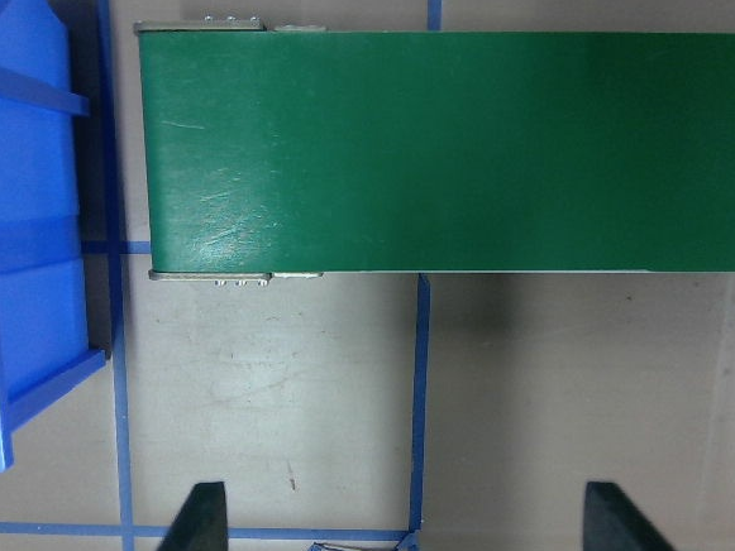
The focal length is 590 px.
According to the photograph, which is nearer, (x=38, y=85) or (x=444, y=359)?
(x=38, y=85)

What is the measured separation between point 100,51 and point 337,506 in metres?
0.398

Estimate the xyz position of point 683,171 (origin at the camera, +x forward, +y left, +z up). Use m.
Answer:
(0.374, -0.201, 0.066)

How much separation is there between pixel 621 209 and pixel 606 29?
0.481 ft

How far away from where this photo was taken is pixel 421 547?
0.490m

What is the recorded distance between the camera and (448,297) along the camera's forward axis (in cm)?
45.9

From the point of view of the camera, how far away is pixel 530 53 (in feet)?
1.199

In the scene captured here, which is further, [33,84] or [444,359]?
[444,359]

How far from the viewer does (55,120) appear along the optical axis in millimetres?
401

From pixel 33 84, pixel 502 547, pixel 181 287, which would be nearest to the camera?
pixel 33 84

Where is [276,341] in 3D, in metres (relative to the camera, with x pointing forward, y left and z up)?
(0.463, 0.072, -0.053)

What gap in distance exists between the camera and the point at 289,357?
0.465m

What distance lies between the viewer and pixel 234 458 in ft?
1.567

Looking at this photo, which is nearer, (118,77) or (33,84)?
(33,84)

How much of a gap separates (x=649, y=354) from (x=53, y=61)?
49.0 centimetres

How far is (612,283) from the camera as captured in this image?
0.458 metres

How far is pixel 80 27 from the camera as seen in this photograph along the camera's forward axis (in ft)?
1.403

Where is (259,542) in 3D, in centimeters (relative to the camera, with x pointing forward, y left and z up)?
(48.9, 9.0, -22.4)

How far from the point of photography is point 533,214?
0.379 metres

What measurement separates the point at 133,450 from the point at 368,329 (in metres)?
0.217

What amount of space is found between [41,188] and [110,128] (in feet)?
0.257

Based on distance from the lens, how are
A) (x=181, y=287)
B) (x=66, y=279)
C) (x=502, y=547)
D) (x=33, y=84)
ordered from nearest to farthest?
(x=33, y=84) → (x=66, y=279) → (x=181, y=287) → (x=502, y=547)

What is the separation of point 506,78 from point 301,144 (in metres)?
0.134
